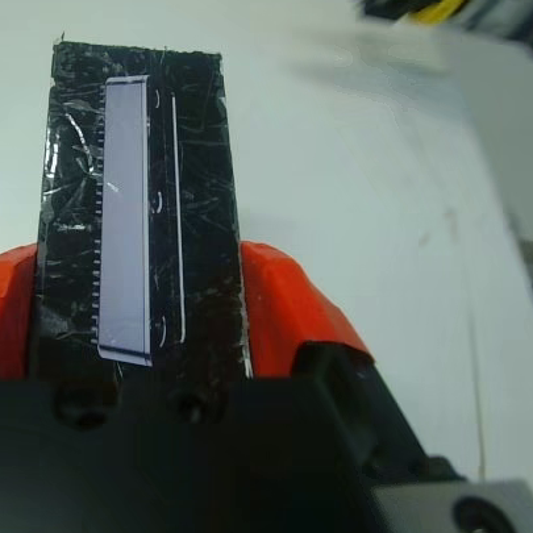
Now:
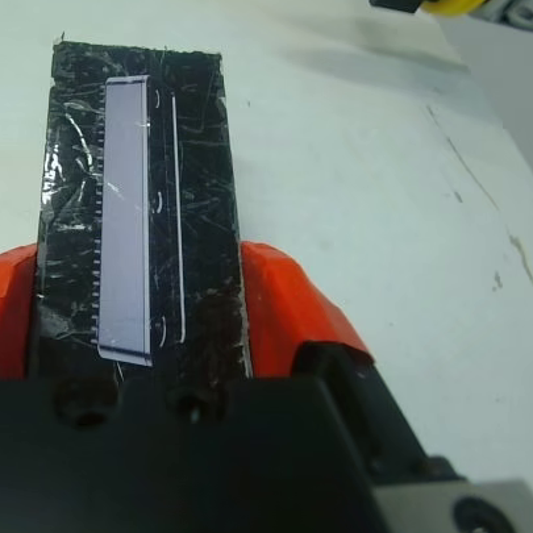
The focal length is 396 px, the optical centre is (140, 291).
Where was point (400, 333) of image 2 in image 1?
[340, 261]
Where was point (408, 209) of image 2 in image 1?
[367, 181]
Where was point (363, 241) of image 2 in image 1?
[326, 201]
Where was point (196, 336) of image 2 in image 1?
moved
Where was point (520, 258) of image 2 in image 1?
[454, 219]
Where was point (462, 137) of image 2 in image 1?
[430, 127]
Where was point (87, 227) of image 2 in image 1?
moved
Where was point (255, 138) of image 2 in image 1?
[256, 128]
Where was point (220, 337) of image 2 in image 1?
moved
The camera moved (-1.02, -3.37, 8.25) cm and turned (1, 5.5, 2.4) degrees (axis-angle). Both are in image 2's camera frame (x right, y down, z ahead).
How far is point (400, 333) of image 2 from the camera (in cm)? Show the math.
Match in image 1: (340, 261)
Lens distortion: small
With the camera's turn undone = (340, 261) rotated by (-1, -5.5, -2.4) degrees = (293, 262)
Shift in x = 293 - 400 = -107 px
Pixels from centre = 293 - 140 = 153 px
Depth = (focal length * move right - pixels from centre * move ahead) / shift = (396 * (-1.02) - 153 * 8.25) / (-107) = (-403.92 - 1262.25) / (-107) = -1666.17 / (-107) = 15.6 cm
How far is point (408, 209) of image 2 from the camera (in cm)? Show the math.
Match in image 1: (367, 181)
Lens distortion: small
With the camera's turn undone = (367, 181) rotated by (-1, -5.5, -2.4) degrees = (314, 185)
Shift in x = 314 - 408 = -94 px
Pixels from centre = 314 - 140 = 174 px
Depth = (focal length * move right - pixels from centre * move ahead) / shift = (396 * (-1.02) - 174 * 8.25) / (-94) = (-403.92 - 1435.5) / (-94) = -1839.42 / (-94) = 19.6 cm
